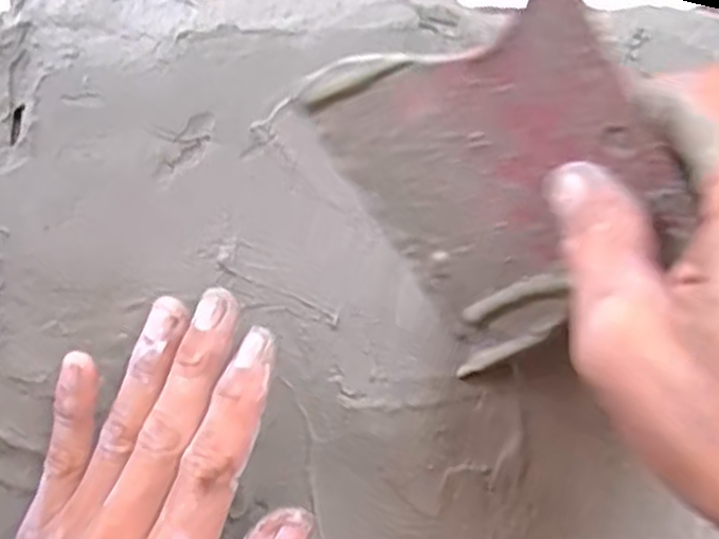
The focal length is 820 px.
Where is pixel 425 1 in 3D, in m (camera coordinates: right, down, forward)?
(0.023, -0.094, 0.294)

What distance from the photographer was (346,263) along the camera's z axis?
1.018ft

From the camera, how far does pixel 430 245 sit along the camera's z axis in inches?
11.87

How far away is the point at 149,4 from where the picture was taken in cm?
29.5

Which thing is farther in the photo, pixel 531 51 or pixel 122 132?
pixel 122 132

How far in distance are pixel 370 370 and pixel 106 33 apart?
15.9 cm

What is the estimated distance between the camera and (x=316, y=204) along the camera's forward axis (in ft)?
1.00

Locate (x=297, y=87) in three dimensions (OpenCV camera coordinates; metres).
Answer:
(-0.022, -0.064, 0.293)

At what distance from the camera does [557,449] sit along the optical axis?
1.107 ft

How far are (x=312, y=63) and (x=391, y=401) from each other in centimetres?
13.3

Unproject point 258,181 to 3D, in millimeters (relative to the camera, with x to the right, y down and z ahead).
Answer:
(-37, -32, 304)

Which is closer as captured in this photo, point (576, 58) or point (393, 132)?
point (576, 58)

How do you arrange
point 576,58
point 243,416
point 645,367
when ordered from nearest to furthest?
point 645,367 < point 576,58 < point 243,416

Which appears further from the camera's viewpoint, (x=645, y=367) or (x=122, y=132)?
(x=122, y=132)

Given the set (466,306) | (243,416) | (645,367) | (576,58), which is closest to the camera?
(645,367)

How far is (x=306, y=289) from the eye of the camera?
0.31 meters

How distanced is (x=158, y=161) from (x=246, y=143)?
0.110 feet

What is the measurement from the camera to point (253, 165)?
0.991 ft

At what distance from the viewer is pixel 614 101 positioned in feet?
0.76

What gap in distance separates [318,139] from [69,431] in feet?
0.46

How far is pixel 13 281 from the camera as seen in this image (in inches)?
12.28

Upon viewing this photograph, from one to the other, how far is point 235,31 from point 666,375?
18.6cm
